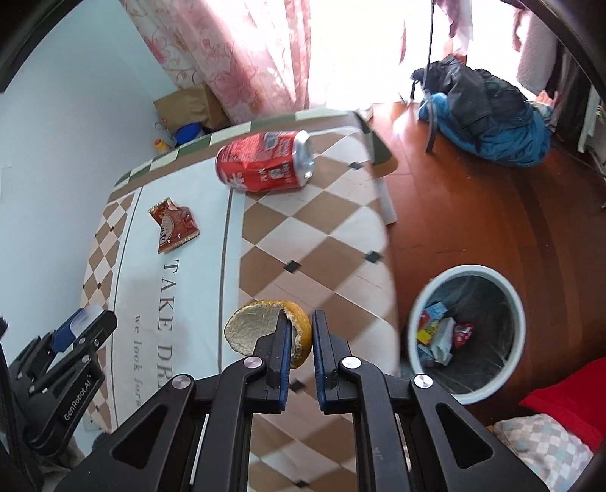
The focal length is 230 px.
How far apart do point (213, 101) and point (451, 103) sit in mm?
964

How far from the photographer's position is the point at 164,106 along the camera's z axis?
31.16 inches

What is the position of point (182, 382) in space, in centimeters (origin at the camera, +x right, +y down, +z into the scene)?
(-3.8, 4.0, 6.1)

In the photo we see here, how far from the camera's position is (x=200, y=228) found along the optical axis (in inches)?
11.31

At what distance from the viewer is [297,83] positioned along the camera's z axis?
70.5 centimetres

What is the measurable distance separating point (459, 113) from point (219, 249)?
0.844 meters

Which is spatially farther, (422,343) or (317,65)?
(317,65)

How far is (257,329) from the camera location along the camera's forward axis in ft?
0.448

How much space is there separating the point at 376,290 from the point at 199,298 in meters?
0.193

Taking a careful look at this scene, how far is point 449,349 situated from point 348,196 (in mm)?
473

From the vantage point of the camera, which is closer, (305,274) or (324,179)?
(305,274)

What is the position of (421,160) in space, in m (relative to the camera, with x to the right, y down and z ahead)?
(0.458, -0.363, 0.737)

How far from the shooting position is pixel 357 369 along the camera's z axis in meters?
0.071

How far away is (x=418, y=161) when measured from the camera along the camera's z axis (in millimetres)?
740

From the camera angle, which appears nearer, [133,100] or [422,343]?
[422,343]

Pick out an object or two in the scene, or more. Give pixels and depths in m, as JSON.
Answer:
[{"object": "orange peel", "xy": [261, 326], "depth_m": 0.136}, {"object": "red can", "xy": [265, 161], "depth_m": 0.231}, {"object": "white bin", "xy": [467, 271], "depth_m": 0.338}]

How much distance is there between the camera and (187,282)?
26.3 cm

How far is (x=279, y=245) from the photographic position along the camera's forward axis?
249 mm
